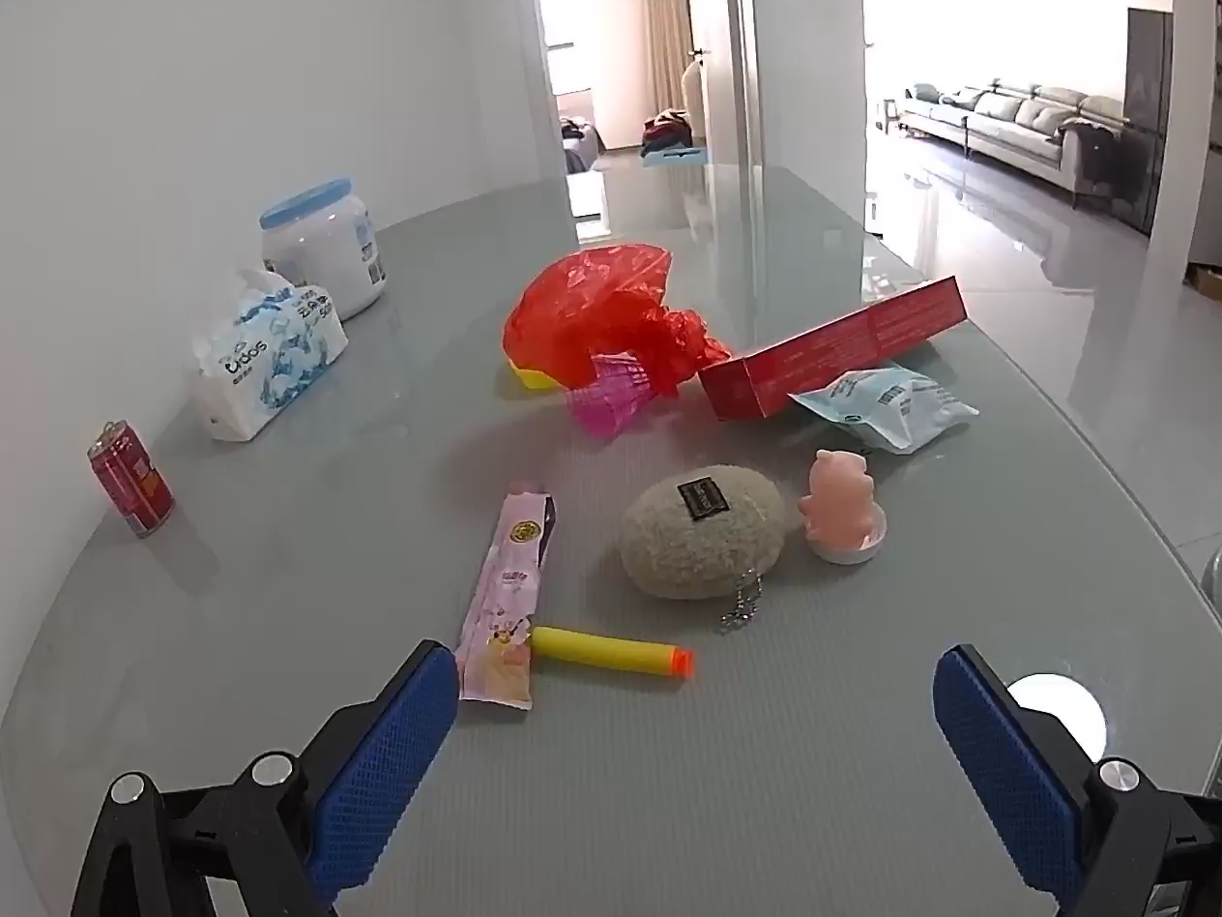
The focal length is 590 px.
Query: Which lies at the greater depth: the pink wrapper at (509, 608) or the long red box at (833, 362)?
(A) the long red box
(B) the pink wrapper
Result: A
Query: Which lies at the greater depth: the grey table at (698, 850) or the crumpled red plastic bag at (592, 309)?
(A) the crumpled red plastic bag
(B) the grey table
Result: A
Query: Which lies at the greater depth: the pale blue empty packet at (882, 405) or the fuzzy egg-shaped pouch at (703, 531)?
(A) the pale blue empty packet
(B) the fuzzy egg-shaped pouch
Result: A
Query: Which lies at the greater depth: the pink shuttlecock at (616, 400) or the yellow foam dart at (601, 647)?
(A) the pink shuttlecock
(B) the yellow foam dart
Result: A
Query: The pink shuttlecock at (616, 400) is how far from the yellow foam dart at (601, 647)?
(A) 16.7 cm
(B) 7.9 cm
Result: A
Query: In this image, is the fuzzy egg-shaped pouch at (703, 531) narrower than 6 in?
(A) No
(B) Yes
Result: B
